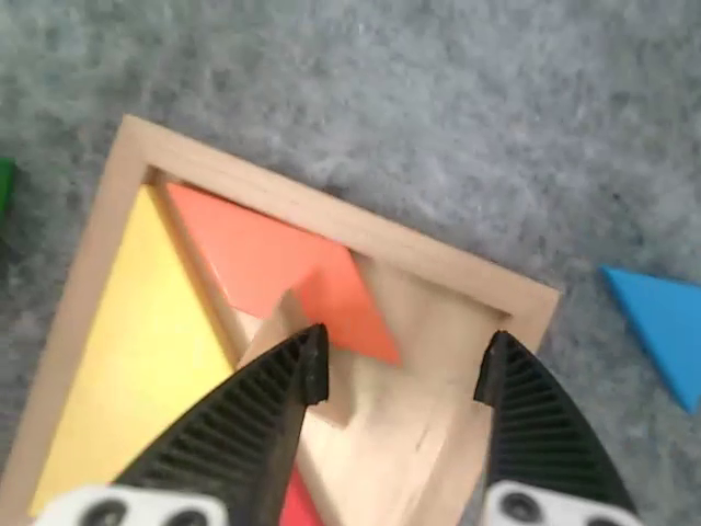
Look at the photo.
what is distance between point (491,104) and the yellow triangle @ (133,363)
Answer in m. Roughly 0.117m.
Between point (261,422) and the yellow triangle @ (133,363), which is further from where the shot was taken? The yellow triangle @ (133,363) is deeper.
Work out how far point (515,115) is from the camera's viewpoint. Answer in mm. Somewhere near 133mm.
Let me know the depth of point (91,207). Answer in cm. Close to 13.4cm.
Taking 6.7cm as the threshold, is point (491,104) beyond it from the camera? yes
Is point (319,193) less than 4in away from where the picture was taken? no
